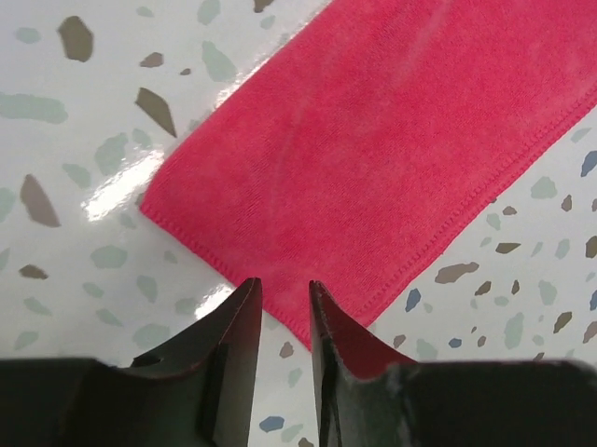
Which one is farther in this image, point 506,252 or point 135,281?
point 506,252

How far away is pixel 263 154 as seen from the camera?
0.19 meters

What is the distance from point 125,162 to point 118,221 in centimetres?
3.0

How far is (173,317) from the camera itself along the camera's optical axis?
0.667ft

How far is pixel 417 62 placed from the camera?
0.20 metres

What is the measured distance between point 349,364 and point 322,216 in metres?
0.14

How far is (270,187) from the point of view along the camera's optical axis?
19.4 centimetres

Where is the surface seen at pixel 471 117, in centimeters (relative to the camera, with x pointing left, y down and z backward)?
(-9.6, -6.3, -20.8)

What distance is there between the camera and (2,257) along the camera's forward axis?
0.588ft

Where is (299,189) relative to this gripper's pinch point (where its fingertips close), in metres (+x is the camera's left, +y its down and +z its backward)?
(-0.006, -0.045, -0.051)

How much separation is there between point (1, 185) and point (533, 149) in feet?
0.96

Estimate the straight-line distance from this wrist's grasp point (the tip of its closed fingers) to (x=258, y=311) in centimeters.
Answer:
1.6

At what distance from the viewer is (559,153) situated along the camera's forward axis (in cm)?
23.0

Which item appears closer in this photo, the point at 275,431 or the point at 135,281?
the point at 135,281

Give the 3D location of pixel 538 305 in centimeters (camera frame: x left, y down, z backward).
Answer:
(-16.6, 5.6, -25.5)

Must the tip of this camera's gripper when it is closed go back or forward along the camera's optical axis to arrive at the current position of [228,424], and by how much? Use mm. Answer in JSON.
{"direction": "back", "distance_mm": 67}

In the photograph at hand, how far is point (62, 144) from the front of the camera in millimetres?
173

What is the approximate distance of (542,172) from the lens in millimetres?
231

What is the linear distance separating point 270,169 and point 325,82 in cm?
5.3

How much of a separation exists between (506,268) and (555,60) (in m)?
0.13

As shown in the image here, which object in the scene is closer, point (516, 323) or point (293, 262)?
point (293, 262)

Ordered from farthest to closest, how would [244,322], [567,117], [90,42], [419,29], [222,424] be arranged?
1. [567,117]
2. [419,29]
3. [90,42]
4. [244,322]
5. [222,424]

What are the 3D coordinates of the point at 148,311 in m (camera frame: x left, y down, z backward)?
(0.086, 0.047, -0.200)

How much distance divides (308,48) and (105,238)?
14.2 cm

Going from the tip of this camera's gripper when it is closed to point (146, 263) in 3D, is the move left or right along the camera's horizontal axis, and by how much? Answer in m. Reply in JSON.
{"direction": "left", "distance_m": 0.076}

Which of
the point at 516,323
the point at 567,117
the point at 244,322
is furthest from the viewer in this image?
the point at 516,323

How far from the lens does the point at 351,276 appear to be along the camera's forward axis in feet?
0.71
